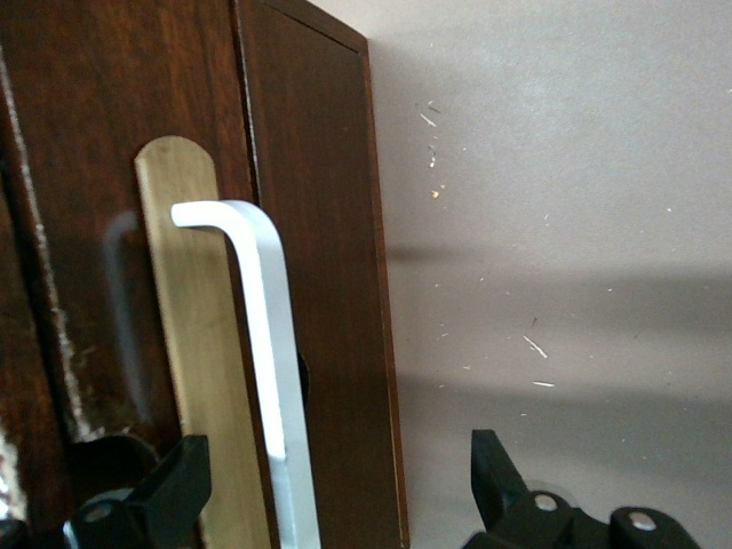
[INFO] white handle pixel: (269, 356)
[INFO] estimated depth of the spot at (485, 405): 0.27 meters
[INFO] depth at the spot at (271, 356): 0.13 meters
